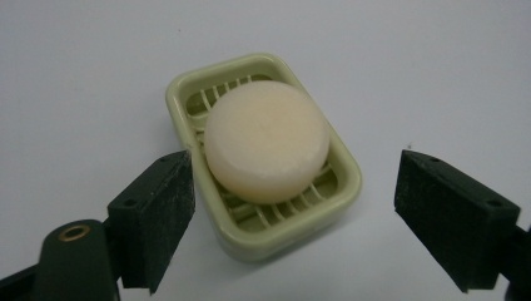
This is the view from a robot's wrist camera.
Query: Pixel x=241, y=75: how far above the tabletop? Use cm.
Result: 2.1 centimetres
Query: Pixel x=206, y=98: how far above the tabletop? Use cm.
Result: 1.7 centimetres
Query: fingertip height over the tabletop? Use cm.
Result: 6.3 centimetres
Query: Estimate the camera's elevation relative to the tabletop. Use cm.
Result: 16.4 centimetres
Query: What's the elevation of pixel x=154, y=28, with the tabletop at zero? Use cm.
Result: 0.0 centimetres
